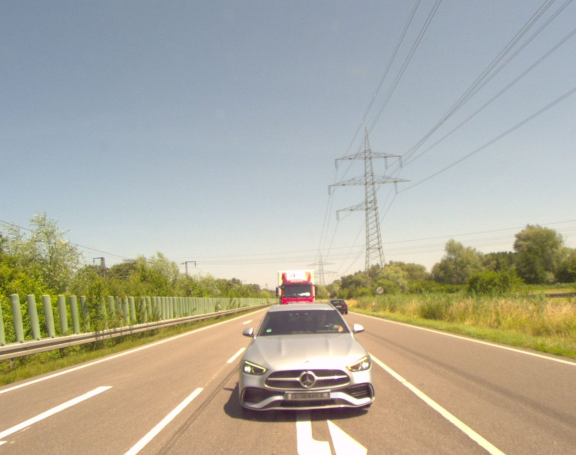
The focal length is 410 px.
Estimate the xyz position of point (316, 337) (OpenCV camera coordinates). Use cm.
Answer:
(53, 200, 717)

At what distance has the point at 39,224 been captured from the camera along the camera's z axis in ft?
57.6

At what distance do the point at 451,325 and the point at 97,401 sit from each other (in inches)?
615

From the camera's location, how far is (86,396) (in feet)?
23.9

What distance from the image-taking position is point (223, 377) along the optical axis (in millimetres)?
8585

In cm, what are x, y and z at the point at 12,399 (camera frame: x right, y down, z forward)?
(-512, 318, 728)

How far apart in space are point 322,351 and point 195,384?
3.67m

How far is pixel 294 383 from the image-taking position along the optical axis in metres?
4.64

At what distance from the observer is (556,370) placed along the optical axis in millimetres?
7820

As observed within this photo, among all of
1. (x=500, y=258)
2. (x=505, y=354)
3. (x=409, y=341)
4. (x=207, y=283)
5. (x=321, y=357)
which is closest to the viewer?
(x=321, y=357)

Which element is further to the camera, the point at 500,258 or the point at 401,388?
the point at 500,258

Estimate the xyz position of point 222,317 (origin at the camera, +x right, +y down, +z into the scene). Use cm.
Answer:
(-602, 830, 3706)

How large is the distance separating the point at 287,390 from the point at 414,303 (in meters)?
25.3

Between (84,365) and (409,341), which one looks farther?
(409,341)

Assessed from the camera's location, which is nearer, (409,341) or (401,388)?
(401,388)

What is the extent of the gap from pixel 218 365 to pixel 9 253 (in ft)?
38.0

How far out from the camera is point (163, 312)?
21.1 metres

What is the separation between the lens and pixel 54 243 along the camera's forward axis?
17.1 meters

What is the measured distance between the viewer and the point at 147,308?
57.9 ft

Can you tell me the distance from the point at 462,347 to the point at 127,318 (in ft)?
40.0

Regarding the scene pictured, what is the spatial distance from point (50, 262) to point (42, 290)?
1620mm

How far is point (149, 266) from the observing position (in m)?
34.3

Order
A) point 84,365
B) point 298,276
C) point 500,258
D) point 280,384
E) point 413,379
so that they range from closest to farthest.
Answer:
point 280,384
point 413,379
point 84,365
point 298,276
point 500,258
